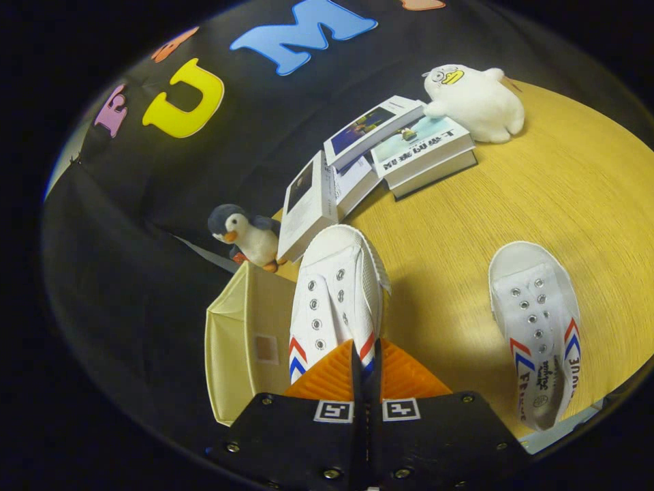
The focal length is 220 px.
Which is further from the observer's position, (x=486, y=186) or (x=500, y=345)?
(x=486, y=186)

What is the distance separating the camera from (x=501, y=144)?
0.246 m

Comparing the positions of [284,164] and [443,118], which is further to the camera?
[284,164]

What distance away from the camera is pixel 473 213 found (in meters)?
0.251

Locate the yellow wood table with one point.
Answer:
[605,204]

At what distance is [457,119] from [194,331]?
1.203 metres

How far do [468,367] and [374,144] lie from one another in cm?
44.5

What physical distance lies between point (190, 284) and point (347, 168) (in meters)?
0.940

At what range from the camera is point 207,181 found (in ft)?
2.468

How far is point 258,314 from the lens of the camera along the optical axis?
0.765 ft

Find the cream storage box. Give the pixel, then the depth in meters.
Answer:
(238,344), 0.354 meters

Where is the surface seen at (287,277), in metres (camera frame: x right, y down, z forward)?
(-0.096, 0.088, 0.529)

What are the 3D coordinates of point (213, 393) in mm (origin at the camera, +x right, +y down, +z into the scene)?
(-208, 271, 256)

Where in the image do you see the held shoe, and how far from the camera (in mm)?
(338, 293), 149 mm

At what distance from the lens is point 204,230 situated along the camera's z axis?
95.1 centimetres

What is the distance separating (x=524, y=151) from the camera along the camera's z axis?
0.684 feet

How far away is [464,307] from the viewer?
0.704 feet

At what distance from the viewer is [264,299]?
10.06 inches

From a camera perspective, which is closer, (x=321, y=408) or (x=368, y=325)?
(x=321, y=408)

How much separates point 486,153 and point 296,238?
0.368m
